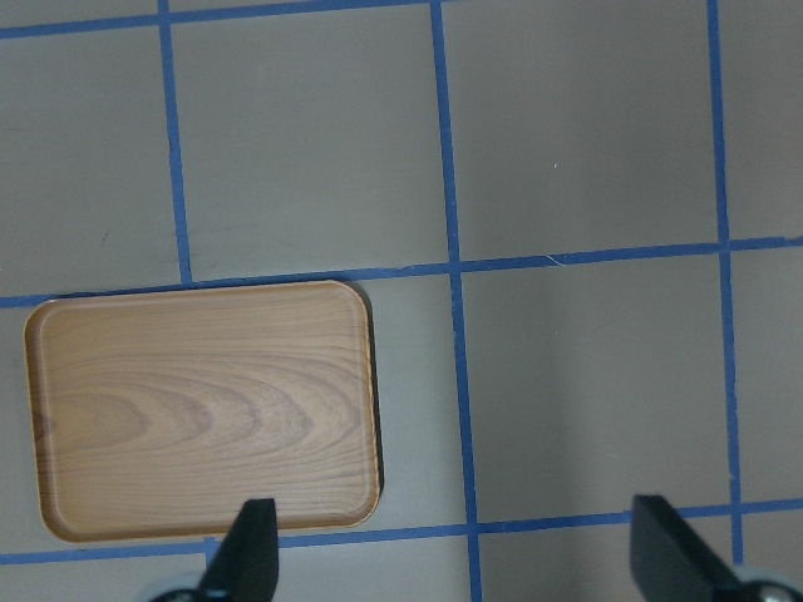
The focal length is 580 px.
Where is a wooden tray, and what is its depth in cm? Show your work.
Location: (185, 404)
Edge pixels: (34, 423), (372, 401)
Span in pixels = √((372 - 34)² + (423 - 401)²) = 339 px
True span ≈ 31.1 cm
Depth = focal length · true span / span in pixels = 580 · 31.1 / 339 = 53.2 cm
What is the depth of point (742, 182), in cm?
52.1
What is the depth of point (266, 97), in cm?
52.2
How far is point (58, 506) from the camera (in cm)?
53.6
